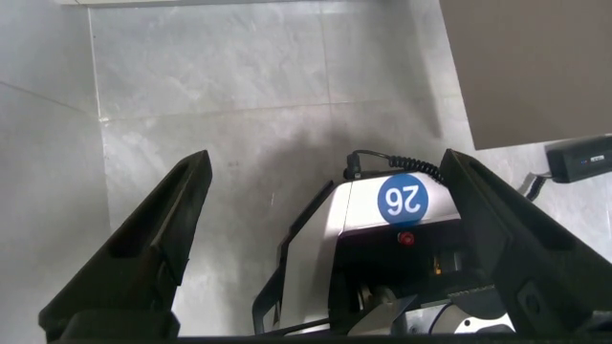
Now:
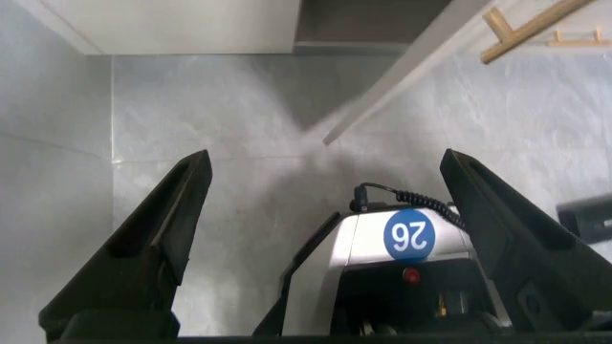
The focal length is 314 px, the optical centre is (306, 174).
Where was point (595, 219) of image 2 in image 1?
[582, 156]
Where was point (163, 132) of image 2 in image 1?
[148, 87]
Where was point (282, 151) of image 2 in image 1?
[271, 102]
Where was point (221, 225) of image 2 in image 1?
[214, 178]
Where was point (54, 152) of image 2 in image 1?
[36, 102]
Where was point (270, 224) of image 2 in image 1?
[263, 175]
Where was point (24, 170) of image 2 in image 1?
[6, 116]
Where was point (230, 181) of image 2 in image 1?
[221, 134]
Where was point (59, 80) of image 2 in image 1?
[33, 27]
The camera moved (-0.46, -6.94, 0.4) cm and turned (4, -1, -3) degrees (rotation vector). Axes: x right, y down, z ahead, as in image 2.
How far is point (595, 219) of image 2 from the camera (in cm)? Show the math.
Same point in image 1: (582, 156)
Lens distortion: small
With the camera's turn undone = (582, 156) rotated by (-4, 1, 3) degrees = (592, 193)
Parallax in y = 193 - 219 = -26 px
Pixels from centre = 193 - 174 = 19 px
Depth = (focal length × move down - pixels from centre × move ahead) / parallax = (314 × (-6.94) - 19 × 0.4) / (-26) = (-2179.16 - 7.6) / (-26) = -2186.76 / (-26) = 84.1 cm
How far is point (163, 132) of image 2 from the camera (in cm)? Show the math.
Same point in image 1: (148, 87)
Lens distortion: small
With the camera's turn undone = (148, 87) rotated by (-4, 1, 3) degrees = (162, 103)
Parallax in y = 103 - 132 = -29 px
Pixels from centre = 103 - 174 = -71 px
Depth = (focal length × move down - pixels from centre × move ahead) / parallax = (314 × (-6.94) - (-71) × 0.4) / (-29) = (-2179.16 - (-28.4)) / (-29) = -2150.76 / (-29) = 74.2 cm
